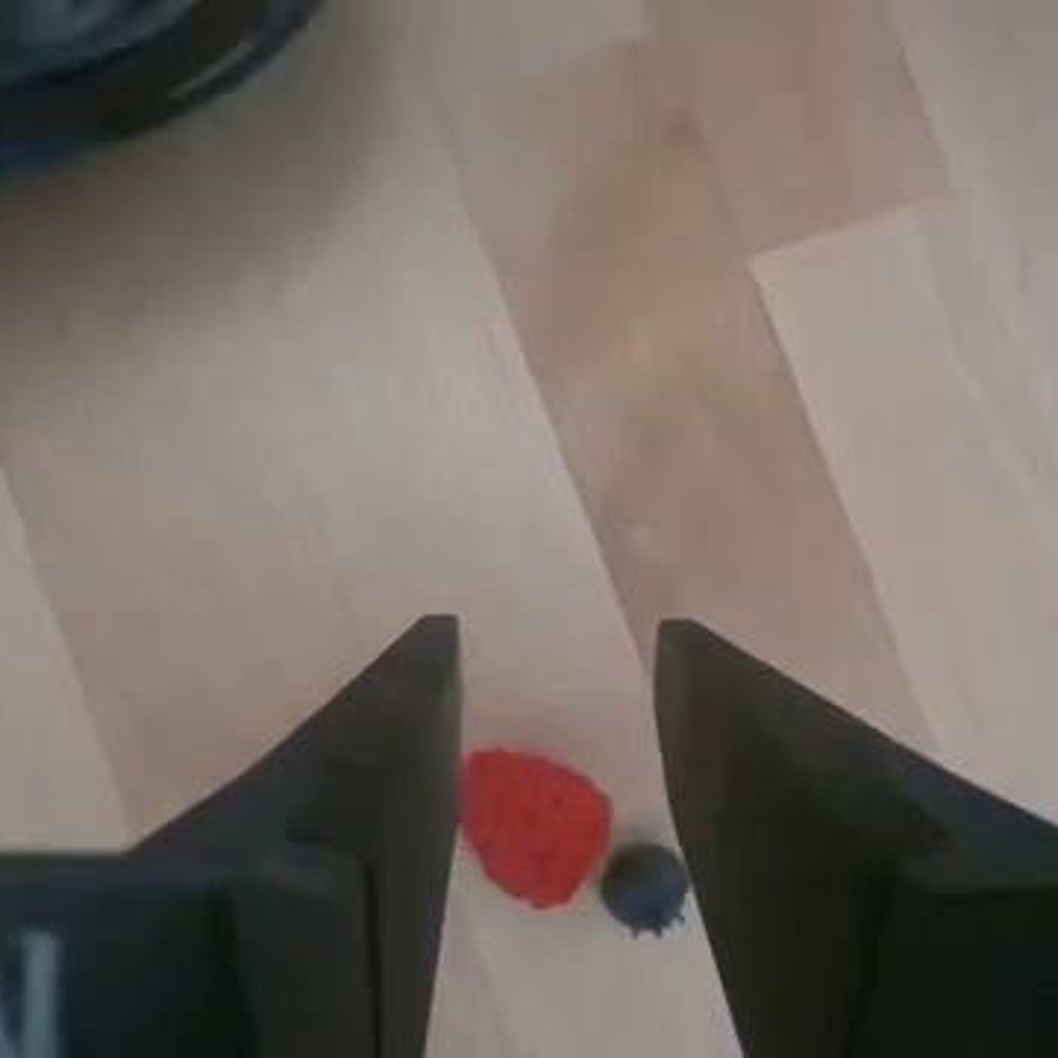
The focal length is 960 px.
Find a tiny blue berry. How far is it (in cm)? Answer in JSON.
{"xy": [642, 886], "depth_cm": 16.3}
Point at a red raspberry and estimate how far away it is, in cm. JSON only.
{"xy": [533, 824], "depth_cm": 15.6}
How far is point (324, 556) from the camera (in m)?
0.169
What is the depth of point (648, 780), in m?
0.174
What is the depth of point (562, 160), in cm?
18.1
